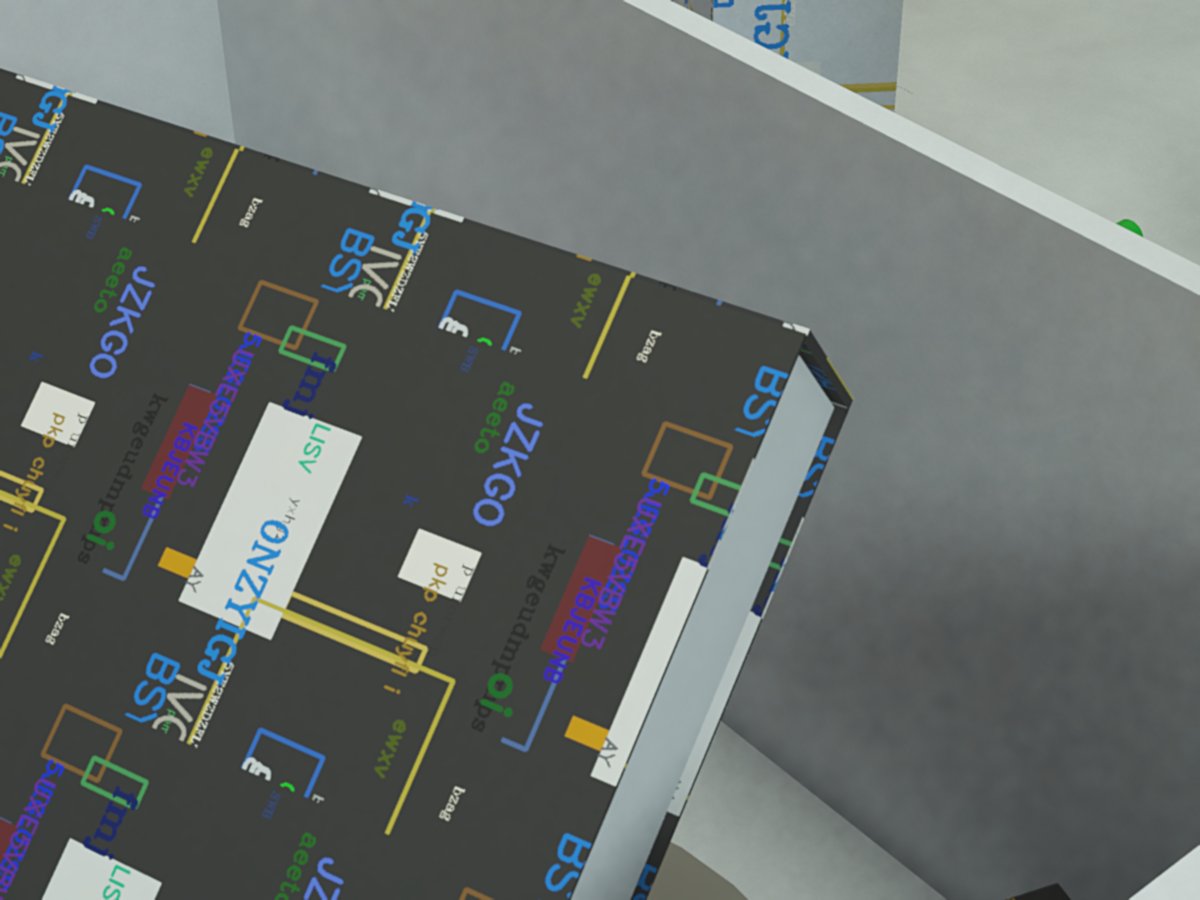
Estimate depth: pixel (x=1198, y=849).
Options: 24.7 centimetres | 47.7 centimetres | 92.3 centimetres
24.7 centimetres
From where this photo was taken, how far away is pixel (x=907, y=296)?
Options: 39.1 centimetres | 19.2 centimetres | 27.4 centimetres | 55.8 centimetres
39.1 centimetres
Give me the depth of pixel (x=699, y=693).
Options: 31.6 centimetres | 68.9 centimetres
31.6 centimetres
